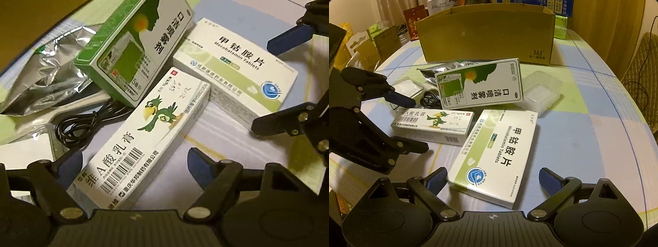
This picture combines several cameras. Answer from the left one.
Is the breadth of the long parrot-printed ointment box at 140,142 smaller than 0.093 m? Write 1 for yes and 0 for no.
1

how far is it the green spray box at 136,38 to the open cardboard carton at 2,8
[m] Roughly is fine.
about 0.19 m

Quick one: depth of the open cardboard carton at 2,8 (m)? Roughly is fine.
about 0.22 m

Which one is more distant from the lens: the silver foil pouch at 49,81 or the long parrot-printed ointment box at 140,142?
the silver foil pouch

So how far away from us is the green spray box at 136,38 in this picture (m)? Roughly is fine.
about 0.17 m

